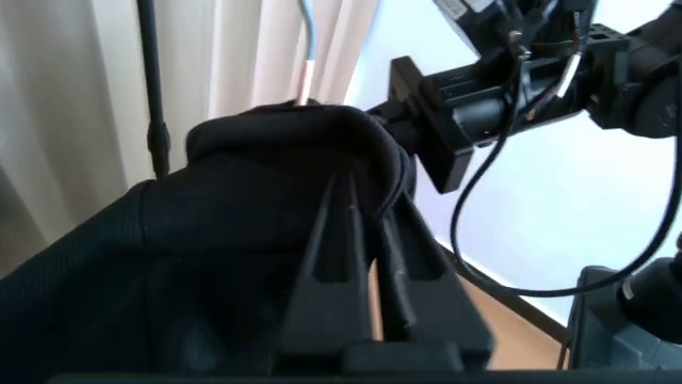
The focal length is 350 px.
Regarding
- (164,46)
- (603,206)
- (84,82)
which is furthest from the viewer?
(603,206)

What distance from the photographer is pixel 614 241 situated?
46.83 inches

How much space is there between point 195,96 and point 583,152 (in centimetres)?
117.5

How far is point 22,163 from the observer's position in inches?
23.50

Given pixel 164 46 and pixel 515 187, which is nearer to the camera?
pixel 164 46

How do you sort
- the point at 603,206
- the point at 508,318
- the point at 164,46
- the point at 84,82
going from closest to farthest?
1. the point at 84,82
2. the point at 164,46
3. the point at 603,206
4. the point at 508,318

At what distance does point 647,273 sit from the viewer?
1.412 feet

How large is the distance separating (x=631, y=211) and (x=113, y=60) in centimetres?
147.7

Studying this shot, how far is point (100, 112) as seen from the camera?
0.644 metres

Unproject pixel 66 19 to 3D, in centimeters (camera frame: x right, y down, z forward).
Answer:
(-41.7, -26.5, 53.1)

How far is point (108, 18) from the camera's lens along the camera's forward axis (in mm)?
576

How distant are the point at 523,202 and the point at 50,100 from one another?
1.401 metres

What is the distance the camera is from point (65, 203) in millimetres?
773

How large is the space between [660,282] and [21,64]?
95.7 centimetres

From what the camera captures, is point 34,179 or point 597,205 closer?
point 34,179

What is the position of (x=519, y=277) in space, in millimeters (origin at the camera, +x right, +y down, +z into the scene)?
(760, 358, 1454)

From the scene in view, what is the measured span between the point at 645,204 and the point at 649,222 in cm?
6.5

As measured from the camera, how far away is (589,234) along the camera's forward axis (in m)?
1.223

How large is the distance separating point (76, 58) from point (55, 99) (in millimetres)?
97

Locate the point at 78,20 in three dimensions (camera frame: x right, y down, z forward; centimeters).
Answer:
(-40.4, -26.7, 53.7)

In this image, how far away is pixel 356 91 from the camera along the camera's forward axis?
4.843 feet

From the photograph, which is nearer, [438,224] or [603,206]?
[603,206]

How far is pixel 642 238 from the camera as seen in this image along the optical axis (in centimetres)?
113.7
